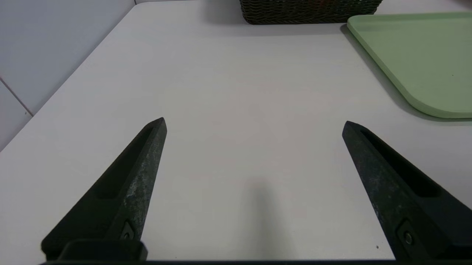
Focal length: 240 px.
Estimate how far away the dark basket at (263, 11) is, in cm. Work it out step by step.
Real span ≈ 23.0 cm
Edge pixels: (242, 12), (374, 12)
Span in pixels = 374 - 242 = 132 px
Distance from the camera = focal length · real span / span in pixels = 240 · 23.0 / 132 = 41.8 cm
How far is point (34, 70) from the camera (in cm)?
28.1
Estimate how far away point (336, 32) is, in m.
0.402
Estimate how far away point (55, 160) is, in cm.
23.1
